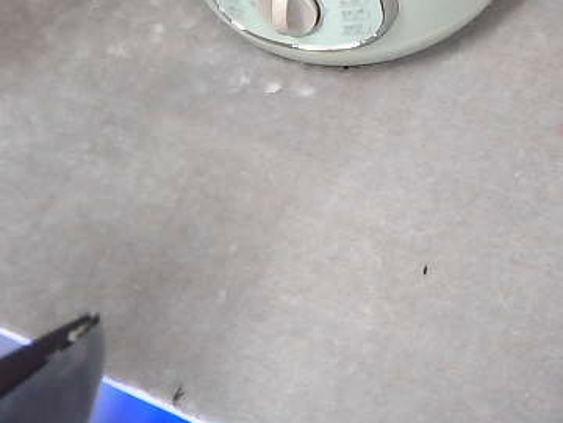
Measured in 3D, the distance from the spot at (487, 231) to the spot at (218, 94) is 8.4 inches.
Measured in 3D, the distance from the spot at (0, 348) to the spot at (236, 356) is 5.9 inches.
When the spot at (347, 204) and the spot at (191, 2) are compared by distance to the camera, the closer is the spot at (347, 204).
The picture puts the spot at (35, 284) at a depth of 18.5 inches.
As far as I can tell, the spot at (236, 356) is 16.6 inches from the camera.
